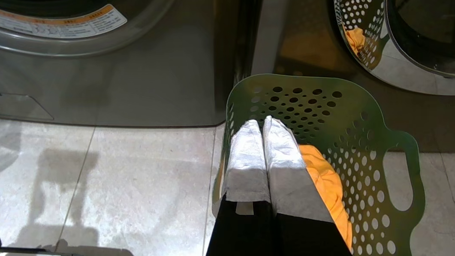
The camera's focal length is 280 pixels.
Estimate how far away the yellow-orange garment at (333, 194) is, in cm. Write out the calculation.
Real size ≈ 19.7 cm
Endpoints: (309, 145), (352, 231)
Apparent size = sqrt((352 - 309)^2 + (231 - 145)^2) = 96 px
Distance from the camera = focal length * real size / apparent size = 280 * 19.7 / 96 = 57.5 cm
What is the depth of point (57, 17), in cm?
49.3
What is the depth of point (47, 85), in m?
0.608
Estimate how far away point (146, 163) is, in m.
0.744
